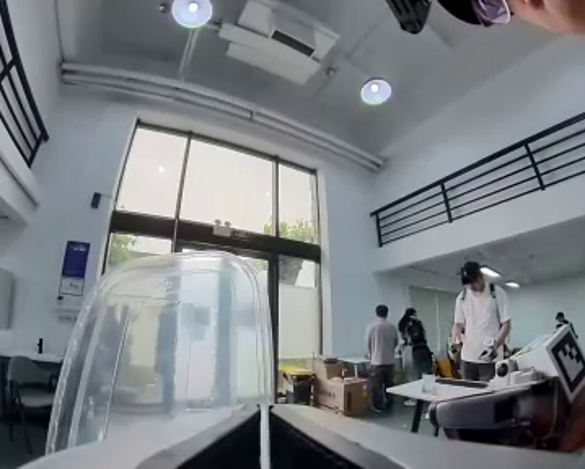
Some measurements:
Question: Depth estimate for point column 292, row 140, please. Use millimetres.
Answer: 4689 millimetres

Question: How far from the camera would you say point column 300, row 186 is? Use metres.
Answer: 4.909 metres

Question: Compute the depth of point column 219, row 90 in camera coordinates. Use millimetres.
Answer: 3966 millimetres

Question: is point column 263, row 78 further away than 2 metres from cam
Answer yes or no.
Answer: yes

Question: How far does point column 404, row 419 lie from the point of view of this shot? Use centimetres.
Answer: 253.9 centimetres

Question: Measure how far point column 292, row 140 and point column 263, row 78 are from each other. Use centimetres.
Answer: 130.0 centimetres

